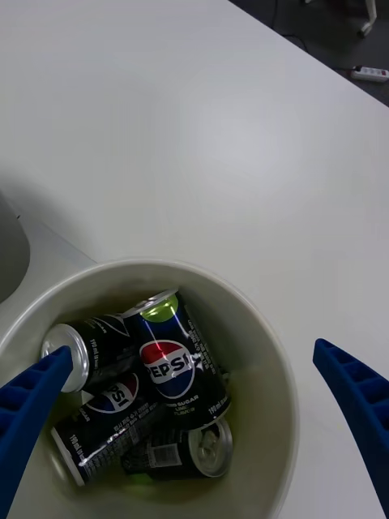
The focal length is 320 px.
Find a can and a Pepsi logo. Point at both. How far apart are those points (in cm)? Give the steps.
Can: pixel (173, 352), depth ≈ 23.7 cm
Pepsi logo: pixel (172, 368), depth ≈ 23.7 cm
Difference across the image ≈ 1.2 cm
Depth difference = 23.7 - 23.7 = 0.0 cm
Distance = √(difference across the image² + depth difference²) = √(1.2² + 0.0²) = 1.2 cm
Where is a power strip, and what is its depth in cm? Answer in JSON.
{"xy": [358, 73], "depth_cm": 180.3}
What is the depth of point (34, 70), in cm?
52.9
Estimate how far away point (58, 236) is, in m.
0.457
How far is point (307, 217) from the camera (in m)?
0.525
